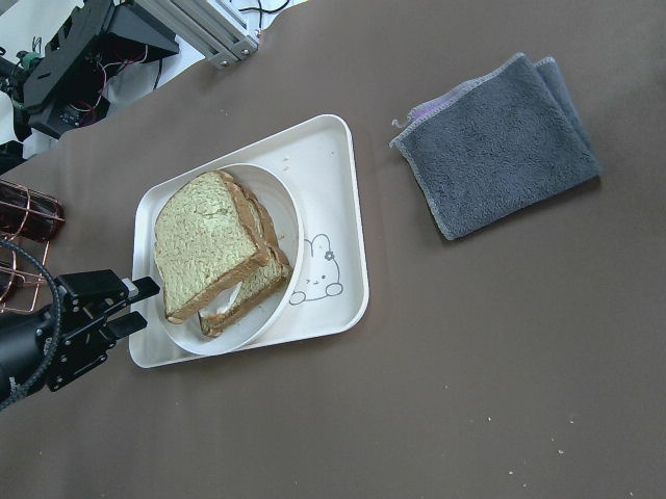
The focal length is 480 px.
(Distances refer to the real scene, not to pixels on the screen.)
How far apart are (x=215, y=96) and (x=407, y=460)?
1.531 feet

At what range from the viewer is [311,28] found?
541 mm

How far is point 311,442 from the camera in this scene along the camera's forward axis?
1.364 feet

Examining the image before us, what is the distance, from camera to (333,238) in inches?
17.93

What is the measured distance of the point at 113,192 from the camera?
0.66 metres

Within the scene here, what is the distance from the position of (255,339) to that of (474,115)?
28.7 centimetres

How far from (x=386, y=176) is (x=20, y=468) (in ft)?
1.98

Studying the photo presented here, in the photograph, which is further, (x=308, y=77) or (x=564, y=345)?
(x=308, y=77)

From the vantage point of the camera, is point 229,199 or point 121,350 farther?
point 121,350

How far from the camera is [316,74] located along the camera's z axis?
20.48 inches

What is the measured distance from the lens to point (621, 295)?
0.32 metres

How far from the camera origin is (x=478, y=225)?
0.38 m

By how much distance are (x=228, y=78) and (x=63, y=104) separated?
42.7cm

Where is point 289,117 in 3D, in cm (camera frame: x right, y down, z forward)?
(-4.9, -14.2, 52.5)

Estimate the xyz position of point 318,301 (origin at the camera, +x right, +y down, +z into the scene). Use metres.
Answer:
(-0.014, 0.050, 0.446)

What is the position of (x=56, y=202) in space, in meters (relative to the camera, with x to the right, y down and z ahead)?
(-0.411, -0.068, 0.711)

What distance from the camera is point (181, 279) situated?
1.532 feet

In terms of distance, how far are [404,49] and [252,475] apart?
427 mm

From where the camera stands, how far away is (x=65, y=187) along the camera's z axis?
0.73 meters

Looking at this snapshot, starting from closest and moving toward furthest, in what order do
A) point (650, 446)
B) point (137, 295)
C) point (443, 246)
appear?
point (650, 446) < point (443, 246) < point (137, 295)

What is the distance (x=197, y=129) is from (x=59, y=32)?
452mm

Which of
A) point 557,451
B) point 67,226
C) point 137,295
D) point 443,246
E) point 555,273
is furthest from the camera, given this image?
point 67,226

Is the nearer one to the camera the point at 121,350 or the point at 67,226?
the point at 121,350
